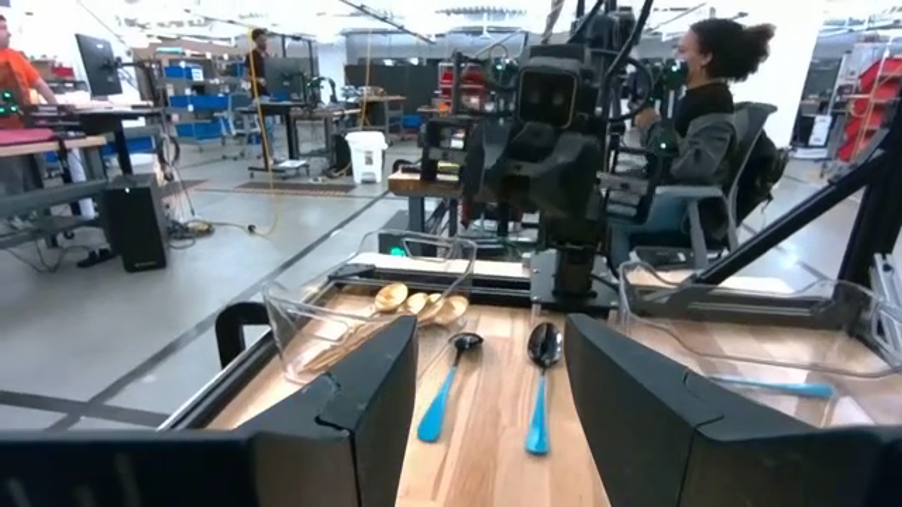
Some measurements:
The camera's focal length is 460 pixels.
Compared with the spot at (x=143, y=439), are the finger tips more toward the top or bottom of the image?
The finger tips are nearer the top of the image than the spot at (x=143, y=439).

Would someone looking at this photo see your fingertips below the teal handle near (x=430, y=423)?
No.

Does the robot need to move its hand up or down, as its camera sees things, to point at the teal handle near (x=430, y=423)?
The gripper, to aim squarely at the teal handle near (x=430, y=423), must move in the image down.

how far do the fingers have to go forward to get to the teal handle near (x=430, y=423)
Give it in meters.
The teal handle near (x=430, y=423) lies ahead of the gripper tips, along the gripper axis, by 0.261 m.

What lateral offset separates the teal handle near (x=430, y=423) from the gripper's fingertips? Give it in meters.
The TCP must translate sideways to align with the teal handle near (x=430, y=423), by 0.034 m left.

